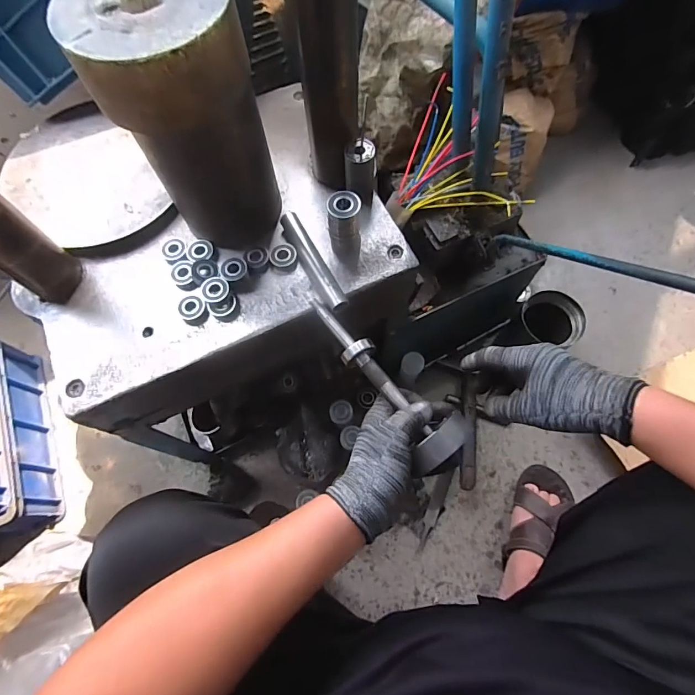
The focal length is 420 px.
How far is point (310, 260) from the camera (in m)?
0.517
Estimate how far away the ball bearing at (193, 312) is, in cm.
51.3
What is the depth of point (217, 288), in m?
0.502
